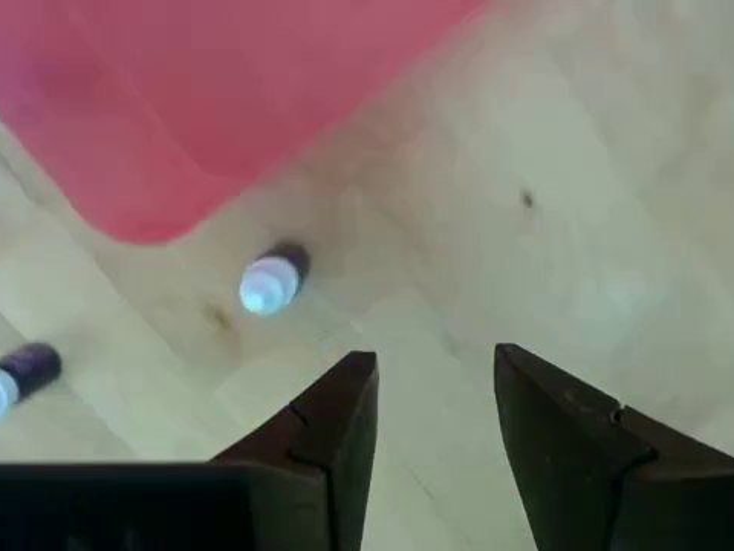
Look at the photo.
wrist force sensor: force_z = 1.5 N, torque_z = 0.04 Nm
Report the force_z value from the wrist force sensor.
1.5 N

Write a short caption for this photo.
A robot gripper reaches over two small dark bottles with pale tops near a pink-red object.

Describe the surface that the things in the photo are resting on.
They are on a pale, light-coloured surface that looks like wood.

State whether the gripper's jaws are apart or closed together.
Apart

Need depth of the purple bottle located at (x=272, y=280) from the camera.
about 0.161 m

